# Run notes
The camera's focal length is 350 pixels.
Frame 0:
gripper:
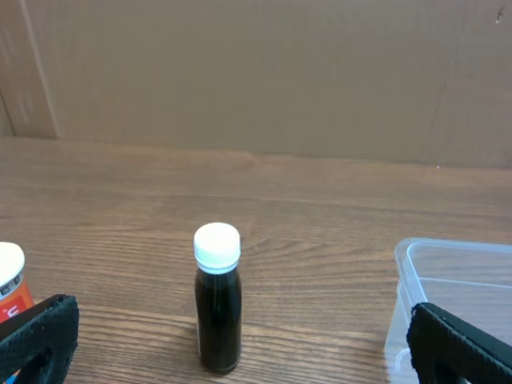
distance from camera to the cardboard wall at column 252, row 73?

56.0 cm

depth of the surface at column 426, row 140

59.0 cm

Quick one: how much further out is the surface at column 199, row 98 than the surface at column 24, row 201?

13.4 cm

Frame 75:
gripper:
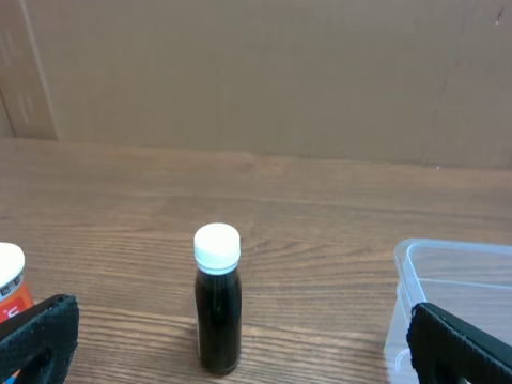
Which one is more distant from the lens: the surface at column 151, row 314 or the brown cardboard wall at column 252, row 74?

The brown cardboard wall at column 252, row 74

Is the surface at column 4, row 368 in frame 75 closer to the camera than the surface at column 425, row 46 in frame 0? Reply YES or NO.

YES

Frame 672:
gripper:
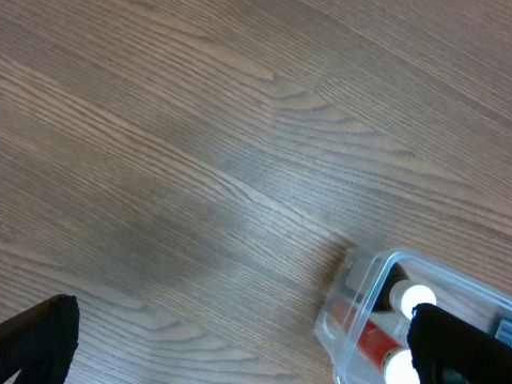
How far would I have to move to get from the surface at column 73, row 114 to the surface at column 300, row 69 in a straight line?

24.6 cm

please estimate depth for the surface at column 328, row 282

38.7 cm

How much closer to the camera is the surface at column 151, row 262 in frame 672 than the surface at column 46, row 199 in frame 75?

10.5 cm

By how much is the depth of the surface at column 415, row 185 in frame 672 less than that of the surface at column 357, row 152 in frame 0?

20.6 cm

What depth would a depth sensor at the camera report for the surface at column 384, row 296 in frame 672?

30.8 cm

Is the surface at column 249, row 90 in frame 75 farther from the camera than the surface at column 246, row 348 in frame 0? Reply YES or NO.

YES

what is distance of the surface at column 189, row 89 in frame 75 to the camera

58.1 cm

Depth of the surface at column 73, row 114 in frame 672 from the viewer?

34.9 cm

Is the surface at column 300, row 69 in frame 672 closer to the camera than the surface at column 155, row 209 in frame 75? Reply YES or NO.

YES

